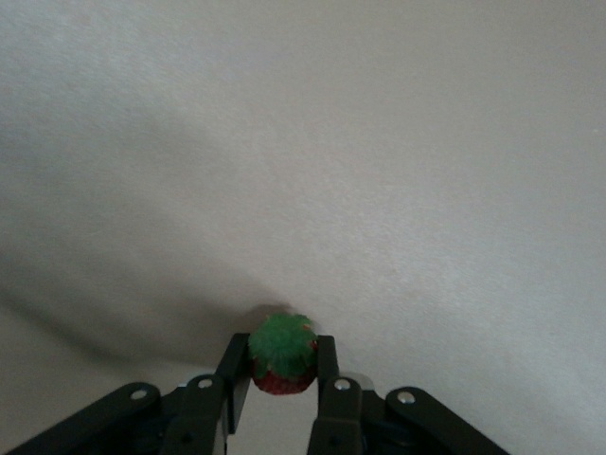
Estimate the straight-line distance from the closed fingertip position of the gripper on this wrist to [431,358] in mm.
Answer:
73

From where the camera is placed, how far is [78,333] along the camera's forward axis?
0.15m

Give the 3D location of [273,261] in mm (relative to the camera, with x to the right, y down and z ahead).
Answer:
(-14, 13, 159)

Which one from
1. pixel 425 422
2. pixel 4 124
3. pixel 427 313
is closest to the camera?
pixel 425 422

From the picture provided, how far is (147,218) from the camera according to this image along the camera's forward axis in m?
0.15

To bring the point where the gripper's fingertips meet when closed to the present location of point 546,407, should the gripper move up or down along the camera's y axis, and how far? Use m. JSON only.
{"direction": "down", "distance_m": 0.031}

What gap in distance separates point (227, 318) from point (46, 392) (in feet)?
0.25

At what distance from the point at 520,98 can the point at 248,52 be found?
129 millimetres

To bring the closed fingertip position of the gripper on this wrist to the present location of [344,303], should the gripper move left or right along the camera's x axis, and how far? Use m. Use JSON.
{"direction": "right", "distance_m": 0.028}

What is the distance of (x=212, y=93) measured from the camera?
0.483 ft

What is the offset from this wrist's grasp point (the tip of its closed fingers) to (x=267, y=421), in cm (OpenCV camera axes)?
(-0.7, 2.3, 0.1)

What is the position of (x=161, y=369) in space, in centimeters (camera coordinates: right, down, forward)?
(-6.1, 5.8, 15.4)

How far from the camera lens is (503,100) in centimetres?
17.2

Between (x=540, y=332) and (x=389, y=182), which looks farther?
(x=540, y=332)

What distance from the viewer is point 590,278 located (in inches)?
7.54

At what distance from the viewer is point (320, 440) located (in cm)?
8.5

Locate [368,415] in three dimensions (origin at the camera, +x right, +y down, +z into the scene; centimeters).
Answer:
(1.9, 5.5, 10.9)

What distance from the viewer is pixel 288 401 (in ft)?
0.54

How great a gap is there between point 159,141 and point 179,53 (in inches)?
1.39

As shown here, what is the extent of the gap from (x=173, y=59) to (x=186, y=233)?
69 mm

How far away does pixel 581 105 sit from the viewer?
180 mm

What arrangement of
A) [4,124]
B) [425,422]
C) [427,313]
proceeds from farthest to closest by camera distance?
[427,313]
[4,124]
[425,422]

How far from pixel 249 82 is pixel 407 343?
5.40 inches

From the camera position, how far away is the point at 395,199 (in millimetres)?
167

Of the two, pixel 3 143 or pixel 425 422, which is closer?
pixel 425 422

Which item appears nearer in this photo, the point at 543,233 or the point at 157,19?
the point at 157,19

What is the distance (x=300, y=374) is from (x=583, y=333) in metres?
0.16
